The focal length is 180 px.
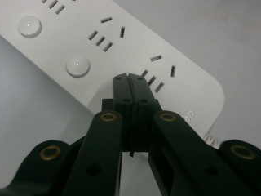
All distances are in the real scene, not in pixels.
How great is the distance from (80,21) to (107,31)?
0.019m

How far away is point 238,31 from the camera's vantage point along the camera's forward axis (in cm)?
16.5

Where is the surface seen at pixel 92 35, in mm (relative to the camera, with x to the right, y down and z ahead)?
(-26, -42, 117)

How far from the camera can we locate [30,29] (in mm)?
110

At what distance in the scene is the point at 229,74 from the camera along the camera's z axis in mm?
156

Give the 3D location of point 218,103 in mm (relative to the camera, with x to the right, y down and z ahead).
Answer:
(55, 3, 117)

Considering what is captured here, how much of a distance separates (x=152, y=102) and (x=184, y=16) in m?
0.115

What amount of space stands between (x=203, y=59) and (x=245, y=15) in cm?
6.1

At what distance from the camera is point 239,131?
14.8cm

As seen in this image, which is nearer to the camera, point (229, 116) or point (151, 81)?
point (151, 81)

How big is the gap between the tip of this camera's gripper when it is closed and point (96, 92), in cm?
1.7

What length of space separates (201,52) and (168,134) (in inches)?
4.49

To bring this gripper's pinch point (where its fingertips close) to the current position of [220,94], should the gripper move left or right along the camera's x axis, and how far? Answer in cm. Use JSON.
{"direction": "right", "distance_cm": 6.1}

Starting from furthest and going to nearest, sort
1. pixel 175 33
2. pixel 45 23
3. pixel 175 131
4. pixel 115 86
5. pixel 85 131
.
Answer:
pixel 175 33
pixel 85 131
pixel 45 23
pixel 115 86
pixel 175 131

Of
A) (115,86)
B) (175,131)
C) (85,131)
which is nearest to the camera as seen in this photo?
(175,131)

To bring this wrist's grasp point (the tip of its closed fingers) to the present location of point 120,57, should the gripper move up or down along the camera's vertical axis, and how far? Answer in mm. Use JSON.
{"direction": "up", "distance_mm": 22}

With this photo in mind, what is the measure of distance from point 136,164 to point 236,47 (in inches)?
5.16

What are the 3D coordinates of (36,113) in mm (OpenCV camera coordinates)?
(-74, 12, 133)

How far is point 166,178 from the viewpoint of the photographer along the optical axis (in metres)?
0.069

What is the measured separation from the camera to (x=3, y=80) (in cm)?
13.4

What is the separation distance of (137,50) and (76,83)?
4.5 centimetres

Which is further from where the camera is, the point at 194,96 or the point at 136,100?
the point at 194,96

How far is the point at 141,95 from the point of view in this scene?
8.5cm

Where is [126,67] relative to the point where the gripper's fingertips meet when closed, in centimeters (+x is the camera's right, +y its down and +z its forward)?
(0.2, -1.5, 0.7)

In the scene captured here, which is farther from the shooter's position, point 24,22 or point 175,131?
point 24,22

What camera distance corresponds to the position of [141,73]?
0.377 ft

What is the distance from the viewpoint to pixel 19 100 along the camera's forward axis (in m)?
0.133
